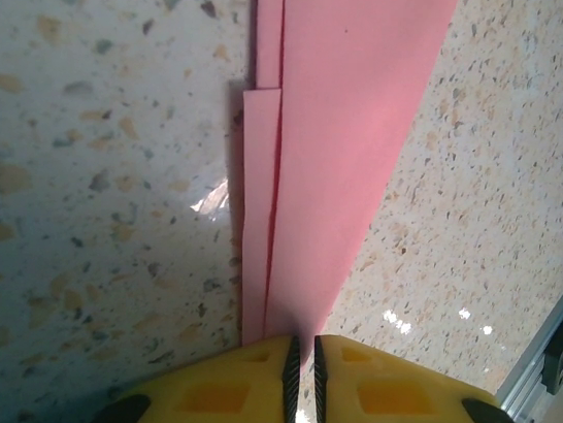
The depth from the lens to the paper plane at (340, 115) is 7.6cm.
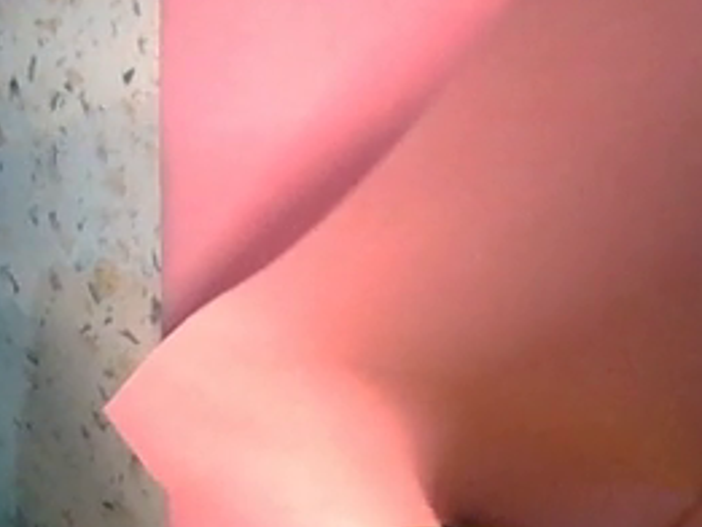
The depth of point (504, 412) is 8.2cm.
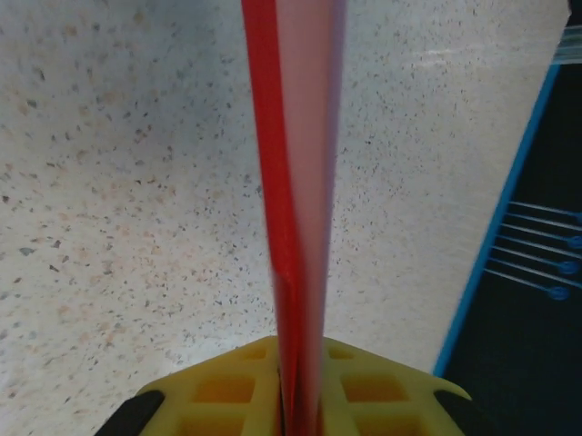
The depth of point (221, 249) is 19.6cm.
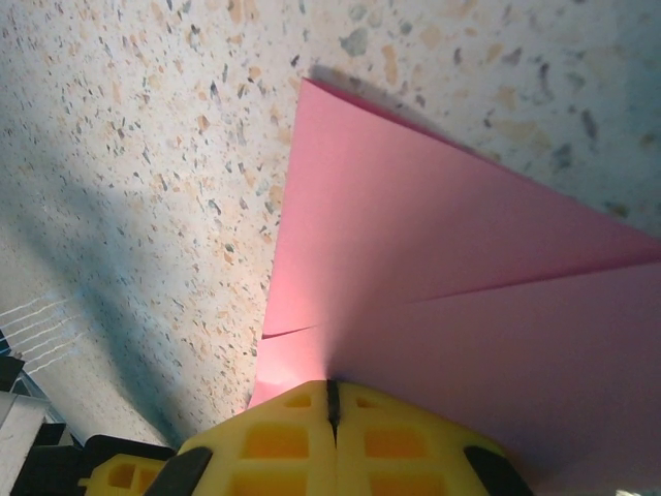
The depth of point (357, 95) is 6.0cm.
